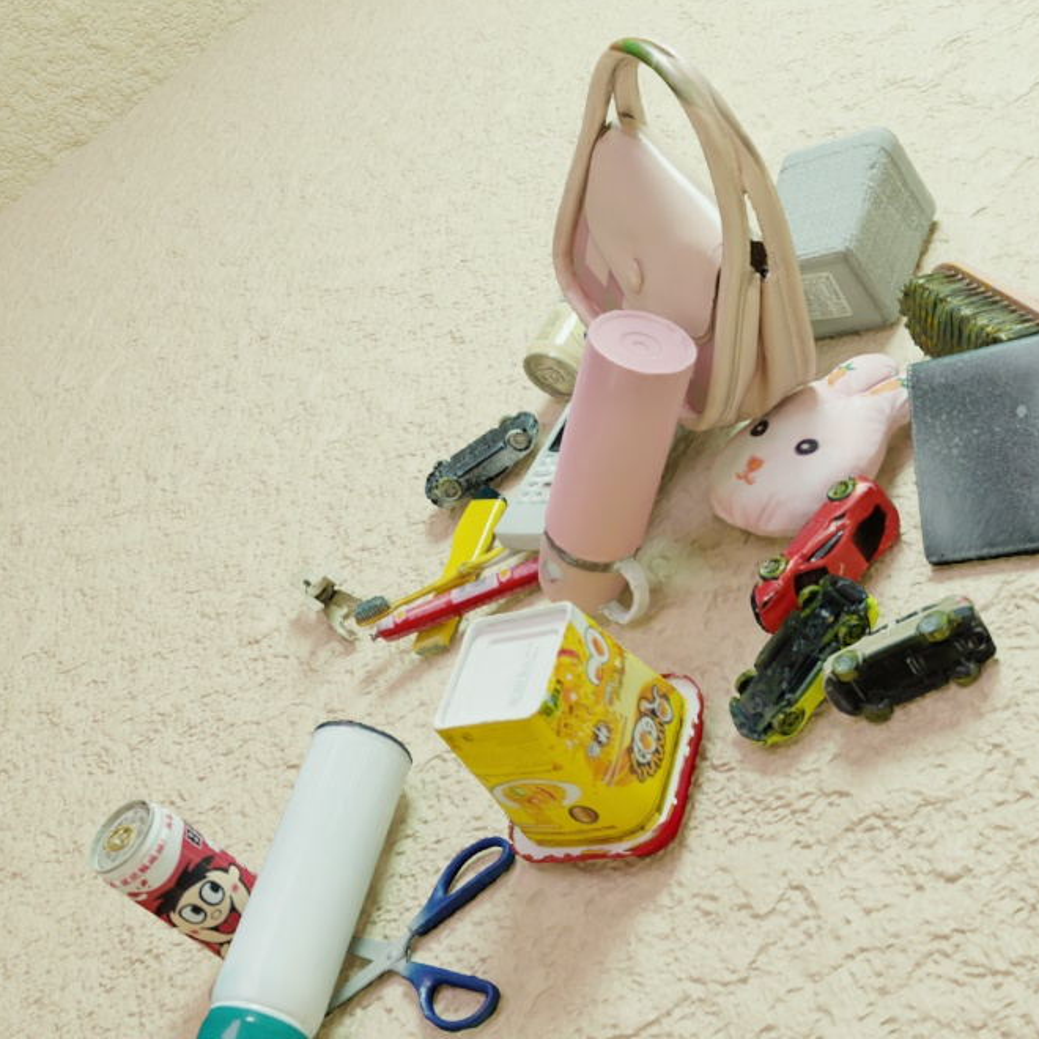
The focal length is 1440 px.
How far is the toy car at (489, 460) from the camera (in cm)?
112.3
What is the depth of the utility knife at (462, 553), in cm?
105.8
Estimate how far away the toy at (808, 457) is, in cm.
90.3
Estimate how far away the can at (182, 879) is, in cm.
88.1
